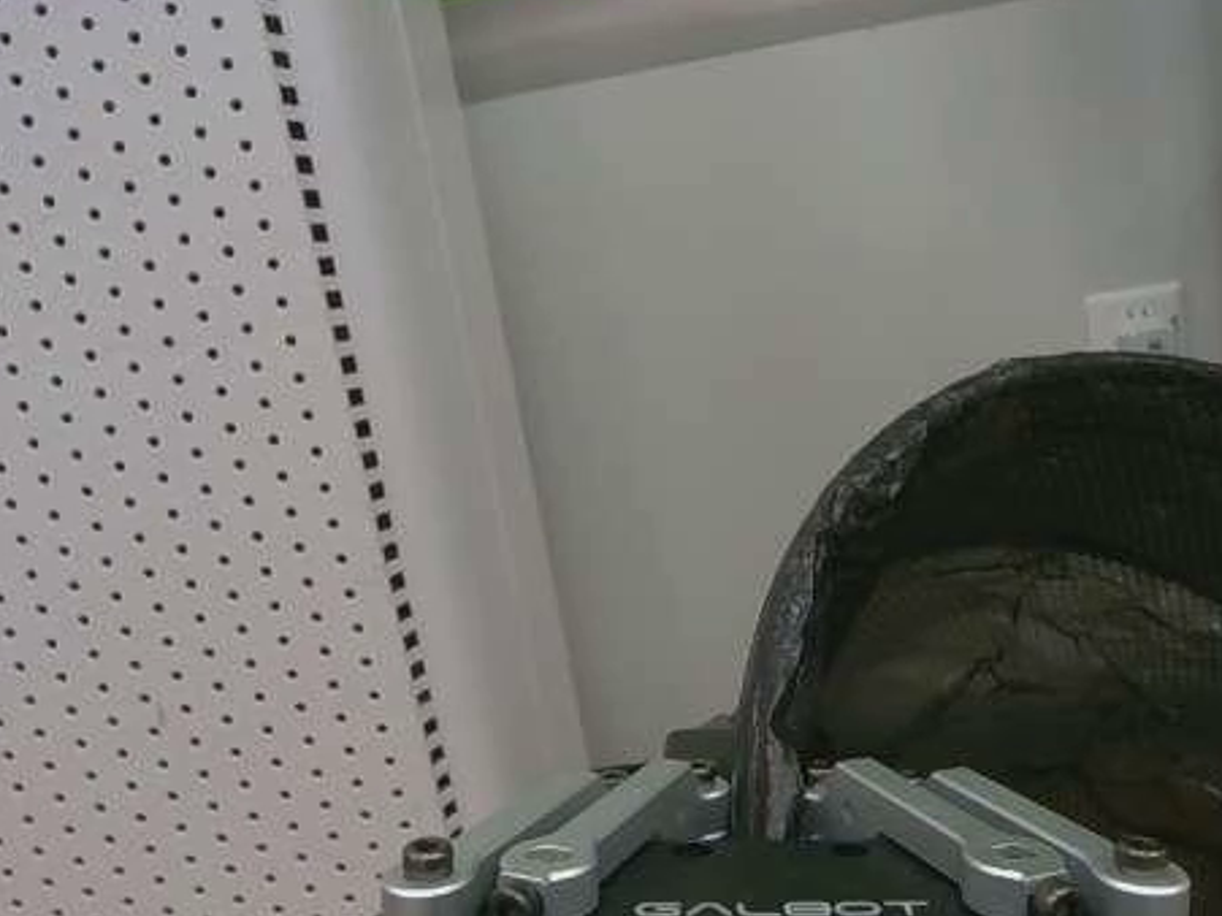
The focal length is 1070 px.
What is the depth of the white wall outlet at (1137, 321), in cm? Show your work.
Physical size ≈ 8.1 cm
Endpoints: (1087, 327), (1181, 317)
Size in the image = sqrt((1181 - 1087)^2 + (327 - 317)^2) = 95 px
Distance = focal length * physical size / size in the image = 1070 * 8.1 / 95 = 91.2 cm
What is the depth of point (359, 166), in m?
0.45
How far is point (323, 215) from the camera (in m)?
0.44
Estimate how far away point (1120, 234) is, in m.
0.92
